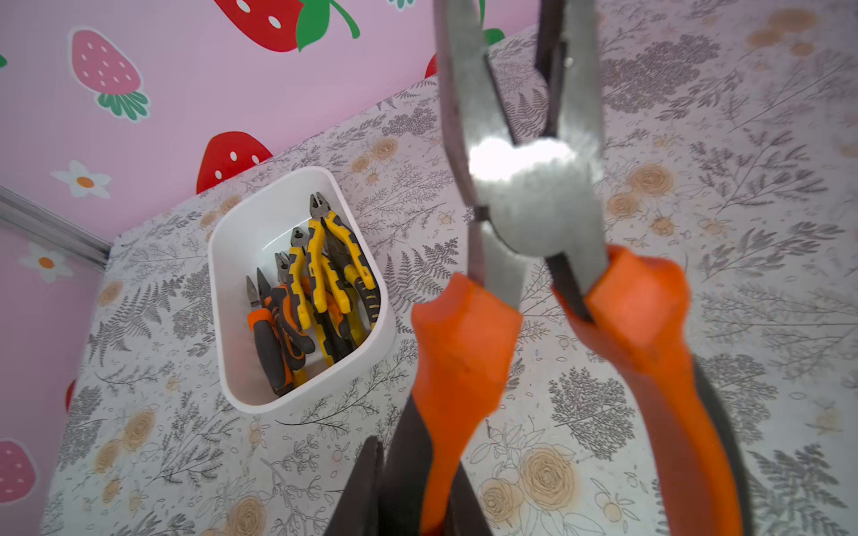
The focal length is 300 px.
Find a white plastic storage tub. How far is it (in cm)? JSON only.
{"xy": [251, 233], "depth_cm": 36.9}
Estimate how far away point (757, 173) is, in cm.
27.6
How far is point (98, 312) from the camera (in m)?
0.448
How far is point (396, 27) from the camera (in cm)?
43.6
